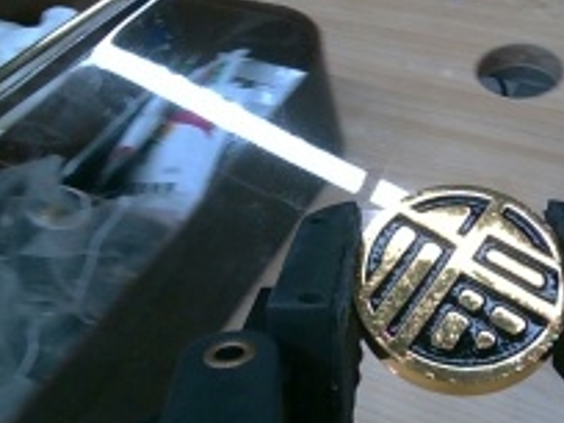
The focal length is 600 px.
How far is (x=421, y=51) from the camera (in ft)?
1.174

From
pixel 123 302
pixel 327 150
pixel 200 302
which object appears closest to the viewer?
pixel 123 302

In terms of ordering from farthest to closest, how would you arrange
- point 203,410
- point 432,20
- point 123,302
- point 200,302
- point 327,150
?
1. point 432,20
2. point 327,150
3. point 200,302
4. point 123,302
5. point 203,410

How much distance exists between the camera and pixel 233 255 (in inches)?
10.08

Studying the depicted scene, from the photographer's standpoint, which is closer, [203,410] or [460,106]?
[203,410]

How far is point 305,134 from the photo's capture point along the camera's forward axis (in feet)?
0.928

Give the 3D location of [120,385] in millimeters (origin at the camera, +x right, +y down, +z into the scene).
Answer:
(-54, 60, 220)

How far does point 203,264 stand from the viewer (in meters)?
0.240

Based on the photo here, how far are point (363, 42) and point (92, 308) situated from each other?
0.234 m

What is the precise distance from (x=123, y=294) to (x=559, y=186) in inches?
7.73

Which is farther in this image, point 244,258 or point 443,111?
point 443,111

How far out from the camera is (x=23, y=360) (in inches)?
8.85

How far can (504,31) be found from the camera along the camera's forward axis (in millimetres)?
353

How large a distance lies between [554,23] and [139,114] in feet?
0.814

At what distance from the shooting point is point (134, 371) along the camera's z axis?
225 mm

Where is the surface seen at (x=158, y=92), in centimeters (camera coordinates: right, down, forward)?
(-5.7, -5.7, 30.5)

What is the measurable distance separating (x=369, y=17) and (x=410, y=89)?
81 millimetres

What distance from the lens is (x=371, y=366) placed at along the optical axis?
238 mm

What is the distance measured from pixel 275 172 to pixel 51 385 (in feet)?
0.387

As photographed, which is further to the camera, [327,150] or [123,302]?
[327,150]

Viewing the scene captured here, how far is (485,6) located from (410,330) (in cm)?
34.4

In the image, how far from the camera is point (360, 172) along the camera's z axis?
0.306 meters

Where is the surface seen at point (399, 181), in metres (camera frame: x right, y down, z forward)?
(0.059, -0.015, 0.296)
